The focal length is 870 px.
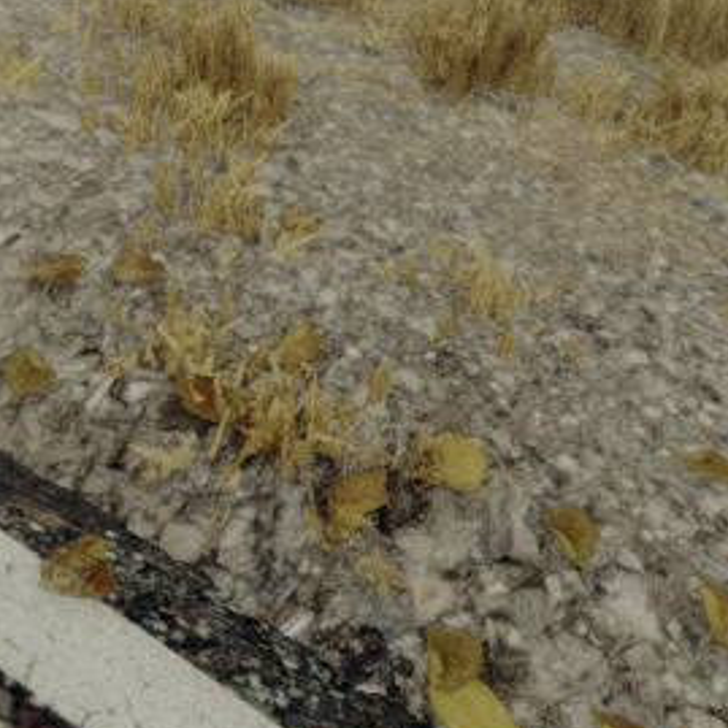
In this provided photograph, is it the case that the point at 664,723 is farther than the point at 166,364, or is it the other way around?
the point at 166,364

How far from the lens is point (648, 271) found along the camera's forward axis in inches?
95.5

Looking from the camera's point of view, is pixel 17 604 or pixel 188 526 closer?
pixel 17 604

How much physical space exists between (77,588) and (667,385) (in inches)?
56.4

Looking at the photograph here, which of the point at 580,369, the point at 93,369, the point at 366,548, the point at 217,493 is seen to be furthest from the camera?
the point at 580,369

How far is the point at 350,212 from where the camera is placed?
232cm

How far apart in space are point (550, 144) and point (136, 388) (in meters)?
1.72

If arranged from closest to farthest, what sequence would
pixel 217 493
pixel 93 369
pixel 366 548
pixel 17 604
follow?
pixel 17 604 → pixel 366 548 → pixel 217 493 → pixel 93 369

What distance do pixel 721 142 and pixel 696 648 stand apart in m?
1.83

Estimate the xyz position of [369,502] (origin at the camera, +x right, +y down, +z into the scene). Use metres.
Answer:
(0.00, 0.24, 1.58)

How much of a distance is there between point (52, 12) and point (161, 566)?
2223 millimetres

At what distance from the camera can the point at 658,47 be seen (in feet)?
11.7

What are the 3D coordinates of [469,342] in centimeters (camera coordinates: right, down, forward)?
(22, -6, 206)

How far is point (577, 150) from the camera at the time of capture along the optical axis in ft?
9.33

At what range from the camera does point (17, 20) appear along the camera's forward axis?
2.69m

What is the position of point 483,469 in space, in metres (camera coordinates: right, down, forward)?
(0.21, 0.19, 1.72)

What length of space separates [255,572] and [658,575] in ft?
2.47

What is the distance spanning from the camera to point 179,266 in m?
2.00

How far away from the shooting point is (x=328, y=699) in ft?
4.21

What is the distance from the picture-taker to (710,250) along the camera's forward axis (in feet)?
8.44

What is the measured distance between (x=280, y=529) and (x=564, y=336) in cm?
93

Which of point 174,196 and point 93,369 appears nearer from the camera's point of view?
point 93,369

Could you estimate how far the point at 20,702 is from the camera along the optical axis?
1.08 metres
